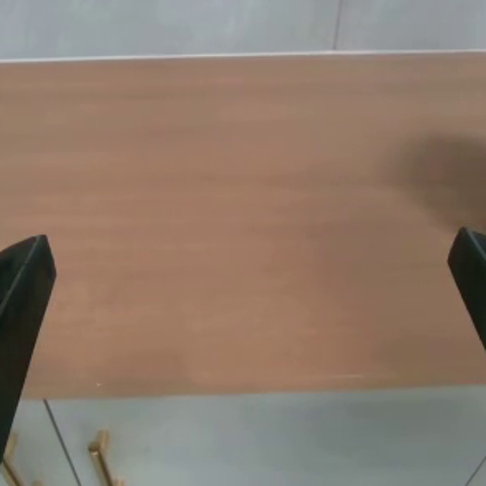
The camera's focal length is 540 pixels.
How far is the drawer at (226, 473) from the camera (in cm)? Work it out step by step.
Real size ≈ 38.4 cm
Edge pixels: (80, 478), (479, 465)
Size in pixels = √((479 - 80)² + (478 - 465)²) = 399 px
Distance from the camera = focal length × real size / size in pixels = 540 × 38.4 / 399 = 52.0 cm
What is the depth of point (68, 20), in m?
0.77
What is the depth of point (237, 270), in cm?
46.5
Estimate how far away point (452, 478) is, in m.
0.54
